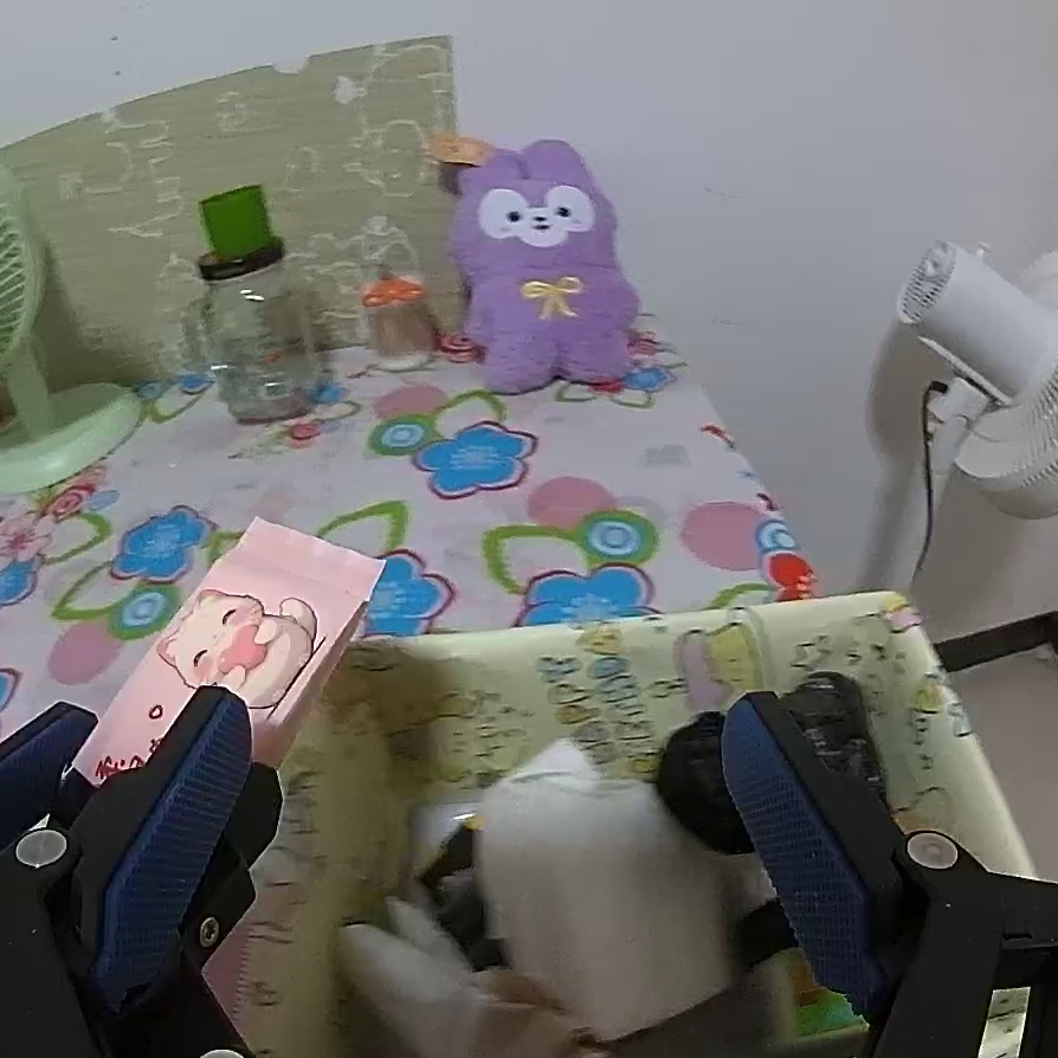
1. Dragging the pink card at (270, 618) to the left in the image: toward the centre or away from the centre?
away from the centre
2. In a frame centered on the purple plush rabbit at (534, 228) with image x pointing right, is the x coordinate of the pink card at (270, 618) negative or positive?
negative
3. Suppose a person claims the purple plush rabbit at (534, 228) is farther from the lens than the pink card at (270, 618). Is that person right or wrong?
right
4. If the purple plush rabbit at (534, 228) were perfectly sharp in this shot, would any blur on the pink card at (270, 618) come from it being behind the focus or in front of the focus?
in front of the focus
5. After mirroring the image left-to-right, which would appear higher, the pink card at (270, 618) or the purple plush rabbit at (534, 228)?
the purple plush rabbit
